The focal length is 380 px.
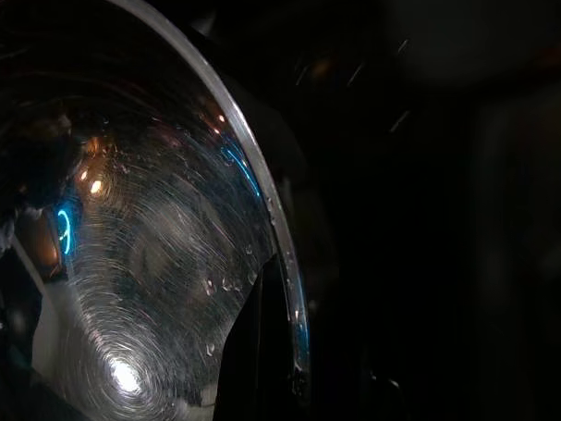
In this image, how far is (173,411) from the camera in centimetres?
14.2

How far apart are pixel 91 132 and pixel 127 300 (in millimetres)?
65

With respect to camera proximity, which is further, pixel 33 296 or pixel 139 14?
pixel 33 296

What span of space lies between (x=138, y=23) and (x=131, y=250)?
0.285 feet

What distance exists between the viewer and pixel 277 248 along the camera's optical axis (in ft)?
0.24

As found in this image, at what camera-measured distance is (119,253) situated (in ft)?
0.46

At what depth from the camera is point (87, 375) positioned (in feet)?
0.50

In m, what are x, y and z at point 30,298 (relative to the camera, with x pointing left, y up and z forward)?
(0.105, -0.037, 0.154)

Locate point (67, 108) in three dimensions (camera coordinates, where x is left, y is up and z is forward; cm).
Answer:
(7.6, 3.6, 12.9)

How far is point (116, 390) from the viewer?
0.15 m

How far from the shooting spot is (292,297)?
0.241 ft

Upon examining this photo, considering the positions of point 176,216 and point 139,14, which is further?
point 176,216

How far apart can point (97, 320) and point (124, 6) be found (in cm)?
12.5

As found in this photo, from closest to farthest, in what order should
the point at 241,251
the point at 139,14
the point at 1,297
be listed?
the point at 139,14 → the point at 241,251 → the point at 1,297

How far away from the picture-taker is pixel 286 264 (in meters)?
0.07

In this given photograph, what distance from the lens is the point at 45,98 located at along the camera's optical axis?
12.7 centimetres

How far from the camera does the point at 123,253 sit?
14.0 centimetres

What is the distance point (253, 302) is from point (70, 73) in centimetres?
9.8

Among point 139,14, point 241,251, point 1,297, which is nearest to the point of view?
point 139,14

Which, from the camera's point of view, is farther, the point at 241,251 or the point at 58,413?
the point at 58,413

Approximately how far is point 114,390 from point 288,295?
11.7 cm

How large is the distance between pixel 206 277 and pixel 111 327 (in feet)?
0.18

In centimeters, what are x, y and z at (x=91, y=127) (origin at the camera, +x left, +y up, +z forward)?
(6.8, 3.0, 13.1)
